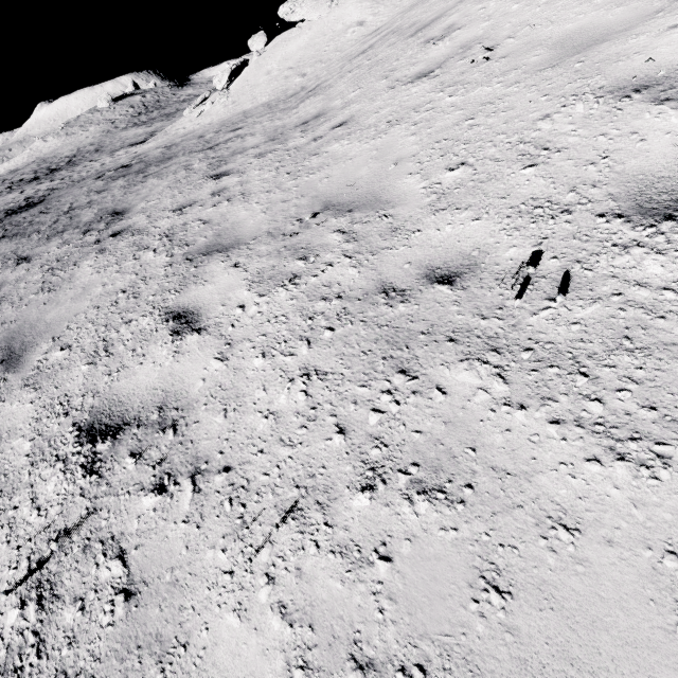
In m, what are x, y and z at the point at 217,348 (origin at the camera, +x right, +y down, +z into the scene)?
(-0.97, 0.07, 2.71)

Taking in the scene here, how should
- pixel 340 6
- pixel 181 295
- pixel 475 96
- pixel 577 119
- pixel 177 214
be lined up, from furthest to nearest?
pixel 340 6
pixel 177 214
pixel 475 96
pixel 181 295
pixel 577 119

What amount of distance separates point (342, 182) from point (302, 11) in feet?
43.8

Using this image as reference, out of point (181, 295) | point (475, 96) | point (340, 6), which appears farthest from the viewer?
point (340, 6)

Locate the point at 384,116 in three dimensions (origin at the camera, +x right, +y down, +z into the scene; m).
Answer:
(0.61, -3.03, 4.61)

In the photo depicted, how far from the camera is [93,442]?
2502 mm

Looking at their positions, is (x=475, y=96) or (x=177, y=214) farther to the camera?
(x=177, y=214)

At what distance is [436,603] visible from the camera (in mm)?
1344

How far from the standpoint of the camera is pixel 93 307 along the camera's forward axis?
3918 mm

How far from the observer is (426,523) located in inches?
59.8

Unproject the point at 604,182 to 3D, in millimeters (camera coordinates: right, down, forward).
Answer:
(1829, -1077, 2336)

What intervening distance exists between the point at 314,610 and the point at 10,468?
2701 mm

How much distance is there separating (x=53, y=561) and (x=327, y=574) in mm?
1725

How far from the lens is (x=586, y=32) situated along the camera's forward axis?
3.40 meters

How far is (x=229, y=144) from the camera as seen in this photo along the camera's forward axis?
7895 millimetres

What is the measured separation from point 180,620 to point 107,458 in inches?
49.6

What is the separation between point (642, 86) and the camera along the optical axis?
255 cm

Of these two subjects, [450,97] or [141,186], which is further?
[141,186]

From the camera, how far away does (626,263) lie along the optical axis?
80.8 inches

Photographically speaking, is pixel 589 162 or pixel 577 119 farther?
pixel 577 119

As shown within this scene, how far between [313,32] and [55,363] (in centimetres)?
1377

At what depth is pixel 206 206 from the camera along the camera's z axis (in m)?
5.11

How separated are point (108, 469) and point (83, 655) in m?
0.97
